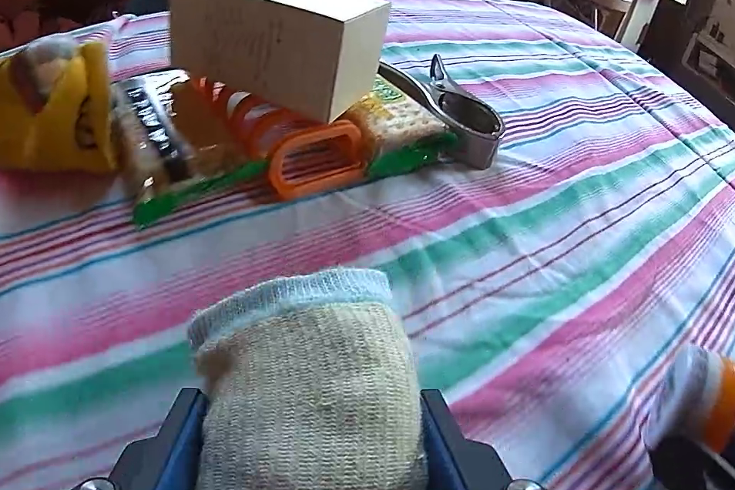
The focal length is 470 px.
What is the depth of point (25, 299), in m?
0.150
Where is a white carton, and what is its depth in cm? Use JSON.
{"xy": [276, 44], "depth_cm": 18.4}
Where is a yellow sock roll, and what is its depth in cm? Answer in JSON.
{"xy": [50, 106], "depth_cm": 17.0}
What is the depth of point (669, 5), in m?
1.547
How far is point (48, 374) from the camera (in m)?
0.133
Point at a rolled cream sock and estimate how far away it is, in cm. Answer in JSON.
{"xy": [304, 352], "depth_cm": 10.6}
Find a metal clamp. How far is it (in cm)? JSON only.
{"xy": [462, 113], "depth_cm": 25.2}
